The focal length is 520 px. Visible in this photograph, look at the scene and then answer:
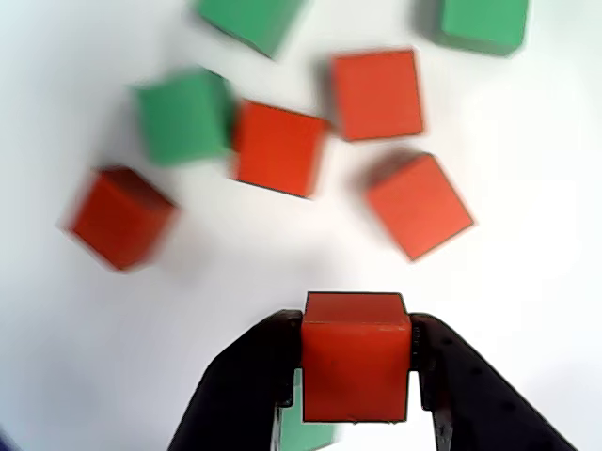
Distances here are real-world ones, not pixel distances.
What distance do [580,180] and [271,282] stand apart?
0.105 meters

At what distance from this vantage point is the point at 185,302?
0.535 feet

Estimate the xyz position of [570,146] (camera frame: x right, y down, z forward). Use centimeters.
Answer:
(7.4, -2.4, 14.8)

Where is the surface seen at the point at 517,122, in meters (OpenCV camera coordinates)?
(0.055, -0.031, 0.147)

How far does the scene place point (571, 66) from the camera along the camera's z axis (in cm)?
14.2

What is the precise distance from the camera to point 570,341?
15.7 centimetres

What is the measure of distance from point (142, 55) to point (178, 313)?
0.283 ft

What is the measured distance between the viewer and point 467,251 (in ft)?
0.506

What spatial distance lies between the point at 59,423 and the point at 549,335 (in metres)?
0.196

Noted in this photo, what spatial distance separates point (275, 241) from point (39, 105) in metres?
0.100

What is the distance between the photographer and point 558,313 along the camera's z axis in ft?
0.513

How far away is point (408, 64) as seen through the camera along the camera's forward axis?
12.8 cm

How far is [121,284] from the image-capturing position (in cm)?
16.4

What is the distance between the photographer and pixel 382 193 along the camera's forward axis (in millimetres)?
137

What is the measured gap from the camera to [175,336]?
165mm

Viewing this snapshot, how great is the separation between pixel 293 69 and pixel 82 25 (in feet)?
0.259

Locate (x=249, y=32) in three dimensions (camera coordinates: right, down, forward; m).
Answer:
(-0.023, -0.049, 0.123)

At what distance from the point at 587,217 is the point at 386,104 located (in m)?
0.078
